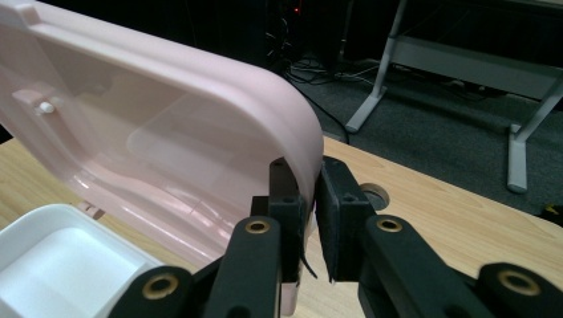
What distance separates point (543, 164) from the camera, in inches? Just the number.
54.0
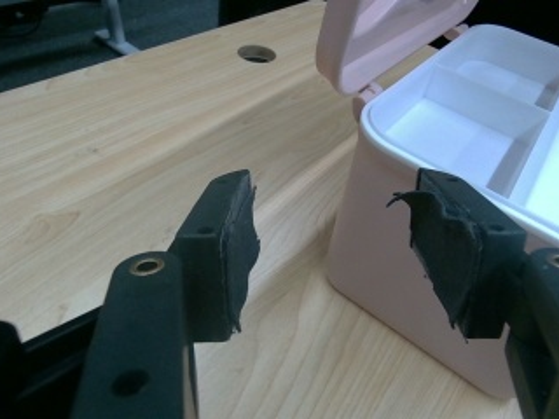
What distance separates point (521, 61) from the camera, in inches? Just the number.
11.2
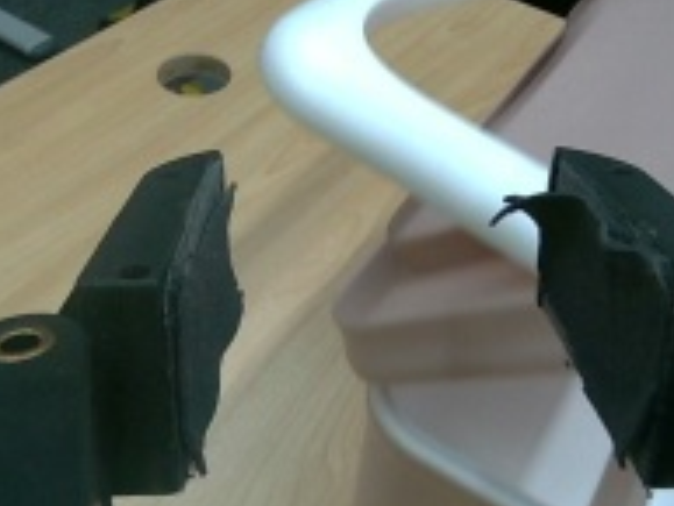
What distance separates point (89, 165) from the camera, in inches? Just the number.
17.3
